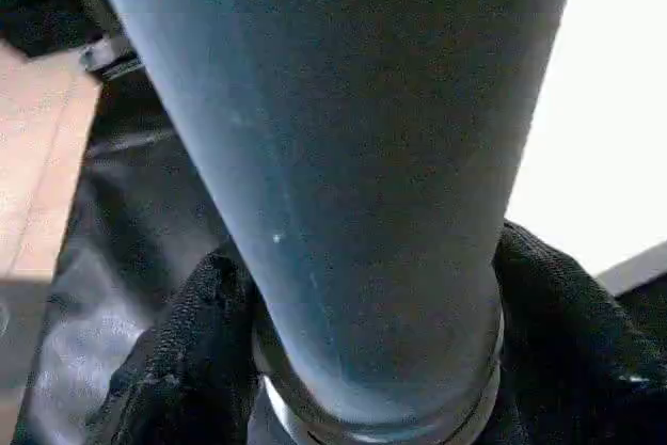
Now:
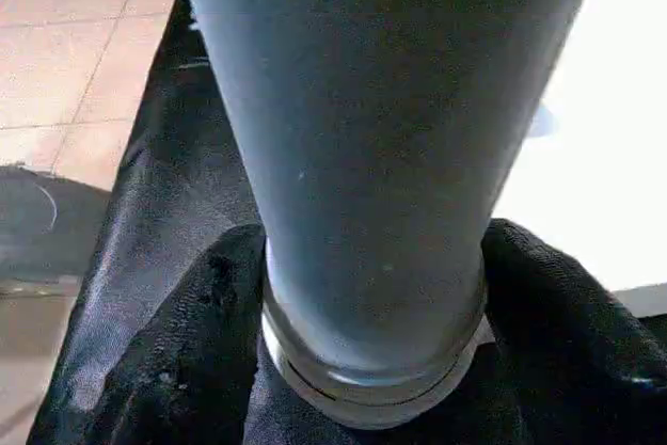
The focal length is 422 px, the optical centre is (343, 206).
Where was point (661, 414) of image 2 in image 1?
on the gripper
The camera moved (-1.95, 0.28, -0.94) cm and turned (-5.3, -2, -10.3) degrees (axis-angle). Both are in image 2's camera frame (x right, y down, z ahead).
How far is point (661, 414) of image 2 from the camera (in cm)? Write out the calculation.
In image 1: it moves with the camera, so can't triangulate
Depth by eye ≈ 5.5 cm
